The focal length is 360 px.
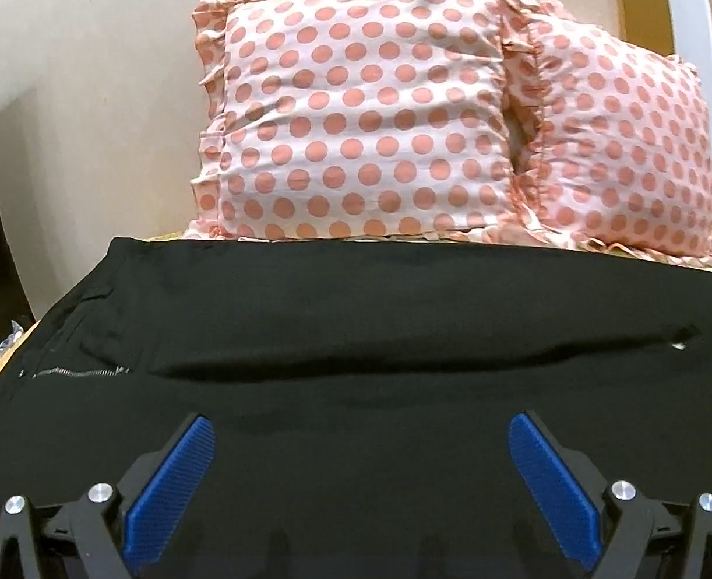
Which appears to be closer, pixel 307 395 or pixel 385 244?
pixel 307 395

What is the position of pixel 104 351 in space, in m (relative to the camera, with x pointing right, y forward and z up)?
(-0.214, 0.247, -0.048)

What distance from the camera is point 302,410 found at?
0.200 m

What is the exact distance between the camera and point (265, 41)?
40.8cm

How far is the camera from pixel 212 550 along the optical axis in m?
0.116

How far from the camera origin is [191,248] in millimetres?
420

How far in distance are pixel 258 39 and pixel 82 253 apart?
585mm

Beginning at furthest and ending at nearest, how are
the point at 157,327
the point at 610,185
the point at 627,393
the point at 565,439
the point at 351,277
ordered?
1. the point at 610,185
2. the point at 351,277
3. the point at 157,327
4. the point at 627,393
5. the point at 565,439

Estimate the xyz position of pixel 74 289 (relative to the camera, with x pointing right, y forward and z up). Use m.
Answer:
(-0.358, 0.353, 0.009)

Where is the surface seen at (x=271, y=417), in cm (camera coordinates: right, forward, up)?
(-4.9, 19.5, -7.3)

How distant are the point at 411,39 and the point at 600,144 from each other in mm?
300

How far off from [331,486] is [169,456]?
98 millimetres

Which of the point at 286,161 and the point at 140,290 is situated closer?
the point at 140,290

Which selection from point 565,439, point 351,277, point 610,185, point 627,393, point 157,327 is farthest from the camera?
point 610,185

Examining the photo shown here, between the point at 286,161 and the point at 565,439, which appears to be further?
the point at 286,161

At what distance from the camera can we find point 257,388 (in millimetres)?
217

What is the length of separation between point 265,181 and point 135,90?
1.235 feet

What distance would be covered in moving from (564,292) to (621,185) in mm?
282

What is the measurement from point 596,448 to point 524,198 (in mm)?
400

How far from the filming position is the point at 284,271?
1.143 ft

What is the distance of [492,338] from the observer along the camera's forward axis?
234mm

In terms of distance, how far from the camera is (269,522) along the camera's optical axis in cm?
13.3

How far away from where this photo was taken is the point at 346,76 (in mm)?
415
